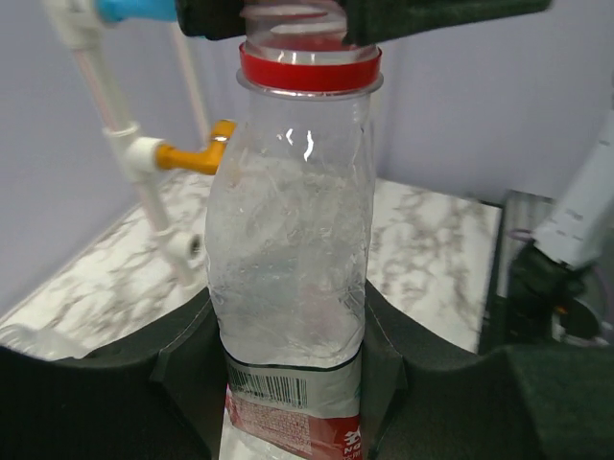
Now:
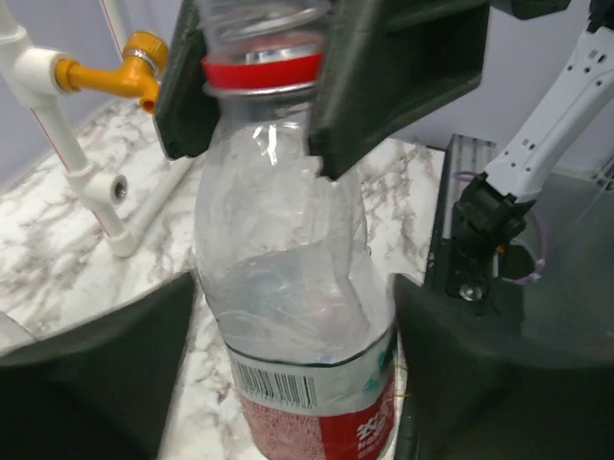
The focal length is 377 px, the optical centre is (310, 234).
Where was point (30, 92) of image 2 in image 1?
[134, 170]
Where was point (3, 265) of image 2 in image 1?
[93, 307]
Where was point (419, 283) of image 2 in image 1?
[473, 343]
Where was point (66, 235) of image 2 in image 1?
[145, 281]
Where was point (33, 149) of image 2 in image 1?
[122, 204]
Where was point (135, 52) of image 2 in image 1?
[218, 137]
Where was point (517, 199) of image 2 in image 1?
[569, 264]
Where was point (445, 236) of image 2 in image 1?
[500, 294]
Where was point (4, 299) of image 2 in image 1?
[91, 338]
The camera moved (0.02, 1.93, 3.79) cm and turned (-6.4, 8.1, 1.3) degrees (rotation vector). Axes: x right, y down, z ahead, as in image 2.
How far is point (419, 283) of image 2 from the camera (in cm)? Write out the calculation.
In image 1: (473, 343)
Lens distortion: small
Without the rotation = (473, 343) rotated by (6.4, -8.1, -1.3) degrees = (412, 292)
Shift in y = 292 - 283 = 9 px, too small to triangulate
Depth by eye ≈ 56.9 cm
